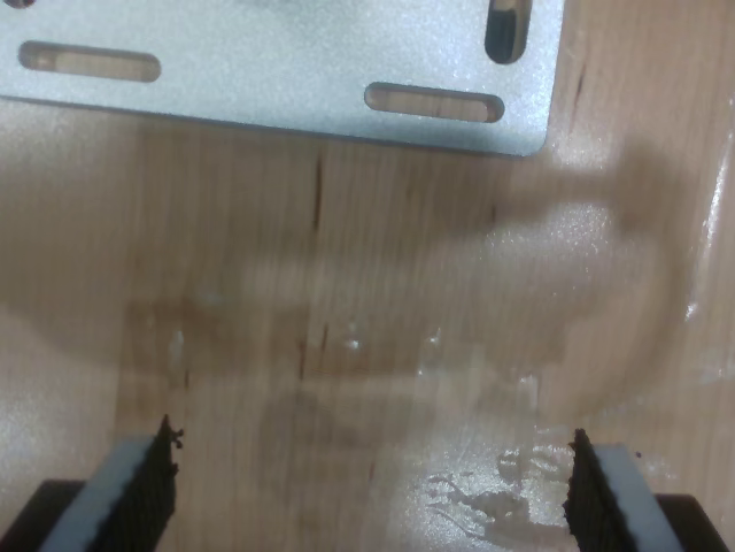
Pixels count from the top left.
Is the point at [52, 130] less than 0.2 meters out from the lens?
Answer: yes
Tell me the distance from the viewpoint to the point at [121, 346]. [m] A rough figure will do. Leave out the unit.
Answer: 0.15
Estimate the camera's range to the point at [469, 54]. [m] A rough figure will do. Leave out the unit.
Answer: 0.14
Find the depth of the point at [222, 491]. [m] A rough figure will do. Leave out the unit.
Answer: 0.16
How far back from the lens is the point at [14, 366], in m? A rough figure will do. Leave out the unit.
Answer: 0.15
how far away is the point at [179, 376] from the camera in this shot
[m] A rough figure will do. Leave out the unit.
Answer: 0.16
How far back from the lens is the point at [39, 148], in m? A rough figure will do. Leave out the unit.
Answer: 0.15
